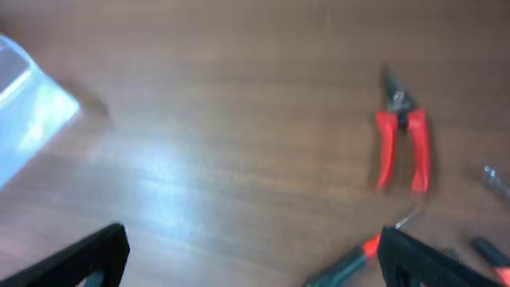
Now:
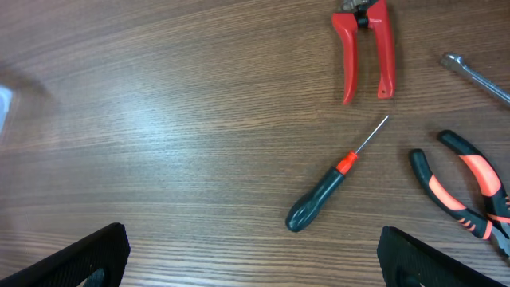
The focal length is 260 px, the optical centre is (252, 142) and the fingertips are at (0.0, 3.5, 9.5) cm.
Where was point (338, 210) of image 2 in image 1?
out of view
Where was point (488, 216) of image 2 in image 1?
out of view
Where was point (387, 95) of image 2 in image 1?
[421, 189]
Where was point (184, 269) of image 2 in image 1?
out of view
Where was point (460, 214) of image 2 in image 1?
out of view
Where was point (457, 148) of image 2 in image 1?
[491, 257]
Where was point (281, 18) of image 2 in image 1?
[329, 104]
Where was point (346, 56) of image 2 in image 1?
[384, 146]
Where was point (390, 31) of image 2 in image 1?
[428, 137]
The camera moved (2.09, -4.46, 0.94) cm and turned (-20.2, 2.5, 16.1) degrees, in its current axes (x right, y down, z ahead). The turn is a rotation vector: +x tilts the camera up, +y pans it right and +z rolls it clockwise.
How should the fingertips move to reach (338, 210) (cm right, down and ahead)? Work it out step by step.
In image 1: out of view, so can't triangulate
Estimated depth: about 25.9 cm
Right of the camera = (x - centre x) * depth / focal length = (338 - 252) * 25.9 / 260 = 8.6 cm
Down from the camera = (y - centre y) * depth / focal length = (210 - 142) * 25.9 / 260 = 6.8 cm
Offset = (right, down, depth) - fingertips = (8.6, 6.8, 25.9) - (0.0, 3.5, 9.5) = (8.6, 3.3, 16.4) cm
If I closed now, would that point be between the fingertips? no
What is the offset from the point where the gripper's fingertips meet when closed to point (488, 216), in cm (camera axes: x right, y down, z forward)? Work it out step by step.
In image 1: out of view, so can't triangulate
Estimated depth: about 21.9 cm
Right of the camera: about 20.2 cm
Down from the camera: about 6.3 cm
Offset = (right, down, depth) - fingertips = (20.2, 6.3, 21.9) - (0.0, 3.5, 9.5) = (20.2, 2.8, 12.4) cm
If I closed now, would that point be between the fingertips? no
